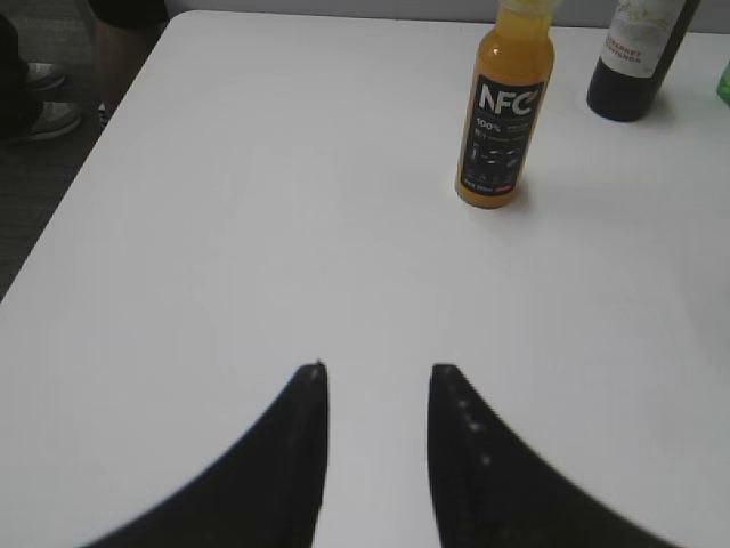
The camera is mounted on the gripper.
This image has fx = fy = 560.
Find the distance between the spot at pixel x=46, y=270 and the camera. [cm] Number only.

43.7

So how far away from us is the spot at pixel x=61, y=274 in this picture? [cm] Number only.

43.3

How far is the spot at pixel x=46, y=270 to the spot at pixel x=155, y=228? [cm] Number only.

8.5

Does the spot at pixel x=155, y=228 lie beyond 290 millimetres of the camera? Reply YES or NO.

YES

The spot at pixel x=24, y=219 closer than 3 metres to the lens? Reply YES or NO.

YES

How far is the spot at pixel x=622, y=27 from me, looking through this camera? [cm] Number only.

48.8

